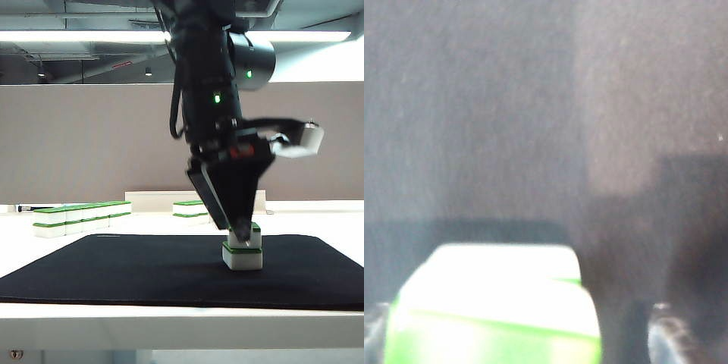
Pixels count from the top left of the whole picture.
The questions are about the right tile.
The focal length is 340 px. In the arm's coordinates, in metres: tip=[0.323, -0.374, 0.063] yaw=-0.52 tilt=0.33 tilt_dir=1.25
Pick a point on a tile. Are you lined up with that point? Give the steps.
Tile: at (494, 311)
Going straight down, the gripper lands at: (529, 284)
Offset right in the image ≈ -0.002 m
Offset up in the image ≈ 0.014 m (measured parallel to the ground, though from here the point appears below the landing spot)
Image right, in the arm's axes = (cos(yaw), sin(yaw)) = (cos(-0.52), sin(-0.52)) = (0.868, -0.497)
Image up, in the arm's axes = (-sin(yaw), cos(yaw)) = (0.497, 0.868)
Move = offset right * image right + offset up * image up = -0.002 * (0.868, -0.497) + 0.014 * (0.497, 0.868) = (0.005, 0.013) m
Goal = tip + move = (0.323, -0.374) + (0.005, 0.013) = (0.328, -0.361) m
Distance to move = sqrt(0.005^2 + 0.013^2) = 0.014 m
Lined up (within 0.02 m)? 0.014 < 0.02, so yes
